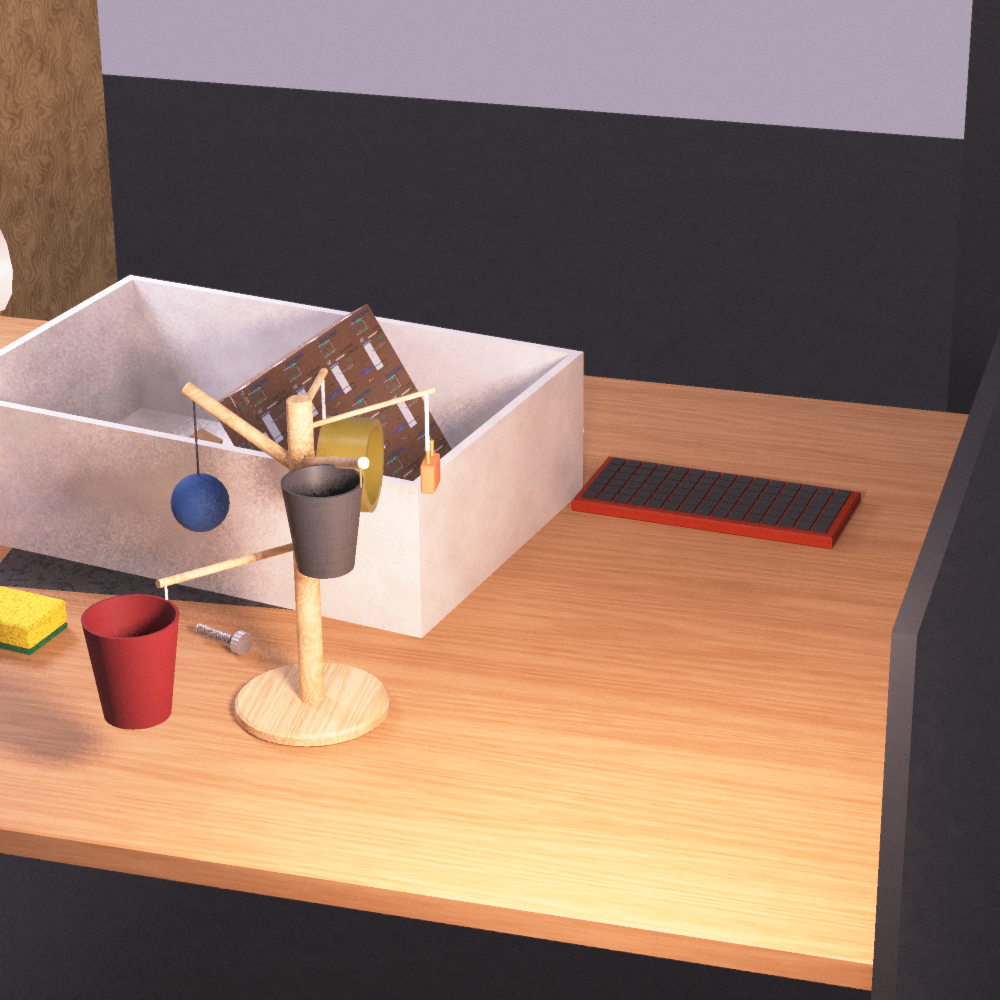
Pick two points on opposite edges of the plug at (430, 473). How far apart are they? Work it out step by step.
Actual size ≈ 5.1 cm
Endpoints: (430, 440), (430, 493)
Size in the image = 493 − 440 = 53 px
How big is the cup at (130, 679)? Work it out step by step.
Actual size ≈ 12.4 cm
Endpoints: (130, 594), (130, 729)
Size in the image = 729 − 594 = 135 px
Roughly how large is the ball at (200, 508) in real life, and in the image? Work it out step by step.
Actual size ≈ 5.6 cm
Endpoints: (200, 473), (200, 531)
Size in the image = 531 − 473 = 58 px
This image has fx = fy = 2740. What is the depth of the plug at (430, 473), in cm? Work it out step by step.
Depth = focal length × actual size / size in the image = 2740 × 5.1 / 53 = 263.7 cm
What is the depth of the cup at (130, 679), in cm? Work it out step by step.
Depth = focal length × actual size / size in the image = 2740 × 12.4 / 135 = 251.7 cm
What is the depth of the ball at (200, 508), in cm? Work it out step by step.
Depth = focal length × actual size / size in the image = 2740 × 5.6 / 58 = 264.6 cm
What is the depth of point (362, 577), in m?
2.815
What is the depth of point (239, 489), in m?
2.842
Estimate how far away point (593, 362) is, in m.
5.823
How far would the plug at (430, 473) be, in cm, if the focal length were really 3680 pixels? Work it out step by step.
Depth = focal length × actual size / size in the image = 3680 × 5.1 / 53 = 354.1 cm
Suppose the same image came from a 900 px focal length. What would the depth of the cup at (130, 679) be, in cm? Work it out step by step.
Depth = focal length × actual size / size in the image = 900 × 12.4 / 135 = 82.7 cm
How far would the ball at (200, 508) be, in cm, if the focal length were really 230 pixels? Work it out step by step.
Depth = focal length × actual size / size in the image = 230 × 5.6 / 58 = 22.2 cm
